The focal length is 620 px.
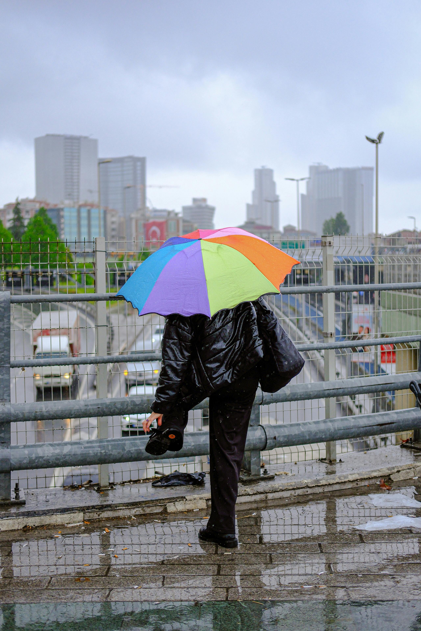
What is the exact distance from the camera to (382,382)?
517 cm

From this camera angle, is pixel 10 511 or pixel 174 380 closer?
pixel 174 380

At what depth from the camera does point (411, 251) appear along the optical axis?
6.74 metres

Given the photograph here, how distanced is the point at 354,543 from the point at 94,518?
1760mm

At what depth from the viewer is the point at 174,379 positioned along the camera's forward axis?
343 centimetres

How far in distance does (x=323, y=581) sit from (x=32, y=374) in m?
2.65

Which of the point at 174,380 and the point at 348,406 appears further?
the point at 348,406

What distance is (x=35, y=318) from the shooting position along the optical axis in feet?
16.9

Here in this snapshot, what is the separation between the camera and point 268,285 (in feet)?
10.8

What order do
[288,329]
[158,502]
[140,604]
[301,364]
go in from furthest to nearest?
[288,329], [158,502], [301,364], [140,604]

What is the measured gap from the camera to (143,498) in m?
4.56

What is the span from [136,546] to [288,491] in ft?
4.52

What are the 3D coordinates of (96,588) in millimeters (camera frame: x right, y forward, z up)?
(-603, 3295, -1445)

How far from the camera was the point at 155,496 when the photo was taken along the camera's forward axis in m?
4.61

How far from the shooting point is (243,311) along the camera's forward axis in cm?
354

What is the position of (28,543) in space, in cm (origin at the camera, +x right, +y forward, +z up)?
(-116, 396, -145)

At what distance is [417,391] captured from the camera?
153 inches

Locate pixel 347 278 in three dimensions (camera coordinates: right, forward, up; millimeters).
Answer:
(1233, 5605, 336)

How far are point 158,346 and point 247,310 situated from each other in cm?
184

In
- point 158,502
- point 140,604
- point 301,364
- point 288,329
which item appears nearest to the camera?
point 140,604

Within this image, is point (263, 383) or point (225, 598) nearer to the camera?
point (225, 598)

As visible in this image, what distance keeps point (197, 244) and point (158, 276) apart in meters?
0.31

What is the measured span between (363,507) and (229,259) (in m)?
2.25
